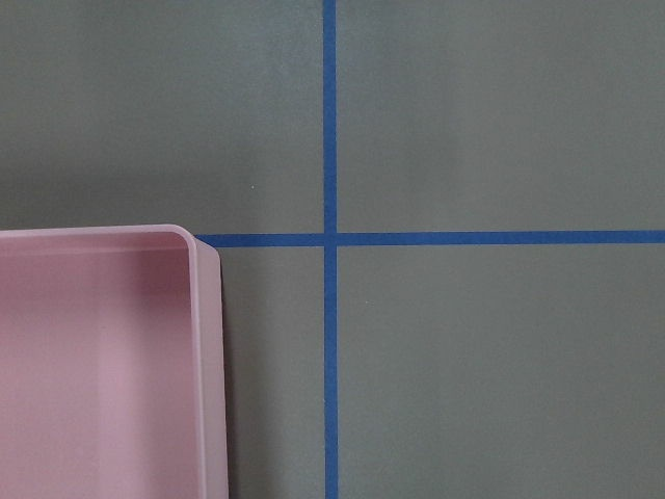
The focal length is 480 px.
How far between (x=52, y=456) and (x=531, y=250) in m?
0.405

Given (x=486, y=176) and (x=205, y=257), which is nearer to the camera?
(x=205, y=257)

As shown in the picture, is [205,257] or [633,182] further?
[633,182]

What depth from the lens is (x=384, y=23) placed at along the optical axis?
1.248 feet

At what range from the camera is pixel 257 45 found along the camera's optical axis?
1.241ft

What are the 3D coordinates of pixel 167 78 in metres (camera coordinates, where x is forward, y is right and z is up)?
(0.377, -0.130, 0.133)

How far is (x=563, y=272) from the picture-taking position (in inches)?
14.95

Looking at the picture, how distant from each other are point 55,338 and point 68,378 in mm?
33

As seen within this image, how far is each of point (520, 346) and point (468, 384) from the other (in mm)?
51

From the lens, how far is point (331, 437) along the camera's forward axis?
1.230 feet

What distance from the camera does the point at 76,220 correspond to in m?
0.375

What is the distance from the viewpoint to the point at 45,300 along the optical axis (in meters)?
0.369

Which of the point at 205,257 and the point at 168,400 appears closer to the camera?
the point at 205,257

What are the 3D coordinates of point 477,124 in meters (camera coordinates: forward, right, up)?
(0.380, 0.114, 0.098)

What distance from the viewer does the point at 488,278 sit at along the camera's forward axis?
0.379 meters

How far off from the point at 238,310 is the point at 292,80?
0.185 meters

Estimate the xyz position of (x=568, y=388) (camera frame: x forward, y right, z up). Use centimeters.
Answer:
(37.9, 18.5, -11.1)

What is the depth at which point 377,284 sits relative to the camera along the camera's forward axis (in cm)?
37.7

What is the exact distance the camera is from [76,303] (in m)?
0.370

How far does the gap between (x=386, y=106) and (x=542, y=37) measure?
0.137 meters

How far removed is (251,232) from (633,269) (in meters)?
0.303
